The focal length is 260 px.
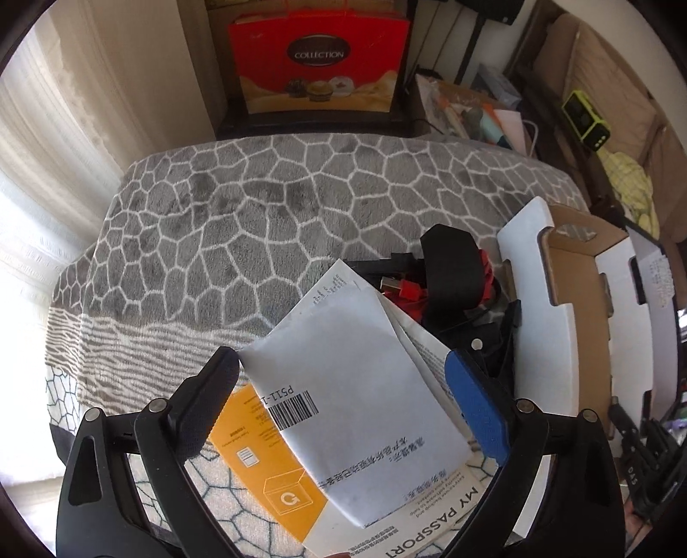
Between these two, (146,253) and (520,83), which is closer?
(146,253)

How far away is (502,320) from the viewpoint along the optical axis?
174 mm

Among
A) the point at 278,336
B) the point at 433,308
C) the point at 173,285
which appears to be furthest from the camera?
the point at 173,285

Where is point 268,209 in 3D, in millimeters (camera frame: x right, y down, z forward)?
(-58, -53, 199)

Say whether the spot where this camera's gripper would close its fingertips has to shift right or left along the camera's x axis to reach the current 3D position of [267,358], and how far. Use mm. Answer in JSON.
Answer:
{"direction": "left", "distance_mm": 33}

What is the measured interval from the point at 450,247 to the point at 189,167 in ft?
0.791

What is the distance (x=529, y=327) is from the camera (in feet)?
0.500

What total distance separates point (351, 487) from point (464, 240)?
0.515 ft

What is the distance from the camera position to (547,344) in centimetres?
13.0

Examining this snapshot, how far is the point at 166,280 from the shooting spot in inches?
6.94

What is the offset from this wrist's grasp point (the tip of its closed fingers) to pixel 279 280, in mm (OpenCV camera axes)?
(-42, -32, 51)

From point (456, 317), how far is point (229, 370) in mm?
142

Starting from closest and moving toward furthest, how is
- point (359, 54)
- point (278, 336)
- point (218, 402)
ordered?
point (218, 402)
point (278, 336)
point (359, 54)

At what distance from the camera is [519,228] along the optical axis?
0.558ft

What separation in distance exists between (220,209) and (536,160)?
391 millimetres

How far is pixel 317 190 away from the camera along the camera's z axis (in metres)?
0.207

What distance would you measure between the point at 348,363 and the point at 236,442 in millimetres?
72

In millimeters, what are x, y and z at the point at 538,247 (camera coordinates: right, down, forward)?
(137, -21, 147)

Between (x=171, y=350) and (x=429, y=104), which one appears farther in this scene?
(x=429, y=104)

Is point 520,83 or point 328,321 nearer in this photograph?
point 328,321

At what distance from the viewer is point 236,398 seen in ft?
0.382

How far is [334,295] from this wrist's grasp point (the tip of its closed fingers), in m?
0.026

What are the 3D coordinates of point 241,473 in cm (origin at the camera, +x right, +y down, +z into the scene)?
(-5.1, 10.1, 10.2)

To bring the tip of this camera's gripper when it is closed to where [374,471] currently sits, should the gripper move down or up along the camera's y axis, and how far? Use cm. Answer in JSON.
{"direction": "down", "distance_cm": 5.2}

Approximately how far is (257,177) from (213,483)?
246 mm

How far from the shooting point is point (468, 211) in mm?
211

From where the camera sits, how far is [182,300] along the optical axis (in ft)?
0.565
